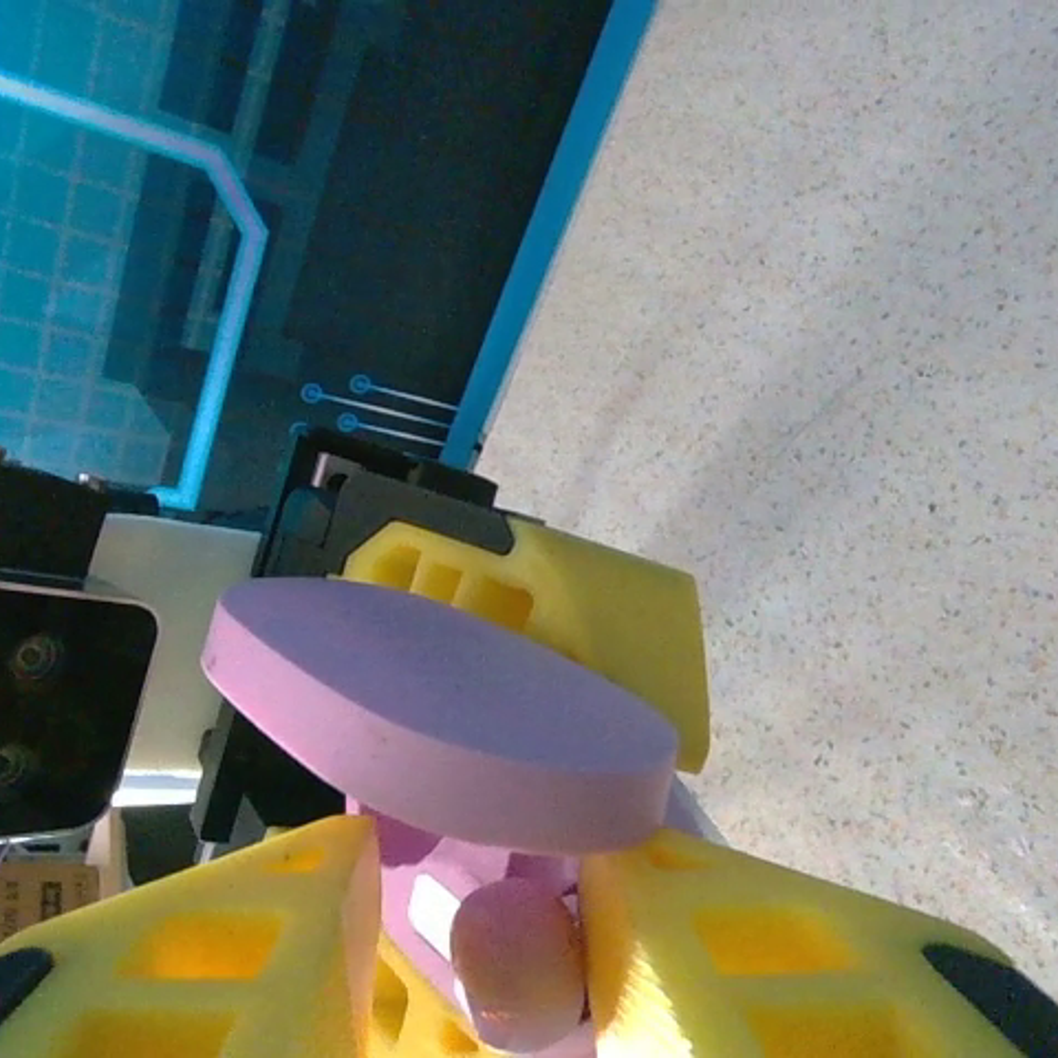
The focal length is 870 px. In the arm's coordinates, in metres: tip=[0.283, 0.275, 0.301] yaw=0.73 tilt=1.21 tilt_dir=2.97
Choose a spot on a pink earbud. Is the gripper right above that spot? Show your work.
Pink earbud: at (521, 979)
Spot straight below the gripper: (507, 858)
Error right in the picture: about 0.004 m
Error up in the picture: about -0.012 m
Picture right, in the arm's axes = (cos(yaw), sin(yaw)) = (cos(0.73), sin(0.73)) = (0.745, 0.667)
Picture up, in the arm's axes = (-sin(yaw), cos(yaw)) = (-0.667, 0.745)
Move = error right * picture right + error up * picture up = 0.004 * (0.745, 0.667) + (-0.012) * (-0.667, 0.745) = (0.011, -0.006) m
Goal = tip + move = (0.283, 0.275) + (0.011, -0.006) = (0.294, 0.269) m
Length of the move = sqrt(0.011^2 + (-0.006)^2) = 0.013 m
Lined up (within 0.02 m)? 0.013 < 0.02, so yes
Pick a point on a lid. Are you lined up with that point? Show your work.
Lid: at (446, 715)
Spot straight below the gripper: (507, 858)
Error right in the picture: about 0.018 m, ignoring height (the point only appears left of the landing spot because of the viewpoint)
Error up in the picture: about 0.012 m
Picture right, in the arm's axes = (cos(yaw), sin(yaw)) = (cos(0.73), sin(0.73)) = (0.745, 0.667)
Picture up, in the arm's axes = (-sin(yaw), cos(yaw)) = (-0.667, 0.745)
Move = error right * picture right + error up * picture up = 0.018 * (0.745, 0.667) + 0.012 * (-0.667, 0.745) = (0.005, 0.021) m
Goal = tip + move = (0.283, 0.275) + (0.005, 0.021) = (0.288, 0.296) m
Length of the move = sqrt(0.005^2 + 0.021^2) = 0.022 m
Lined up (within 0.02 m)? 0.022 >= 0.02, so no
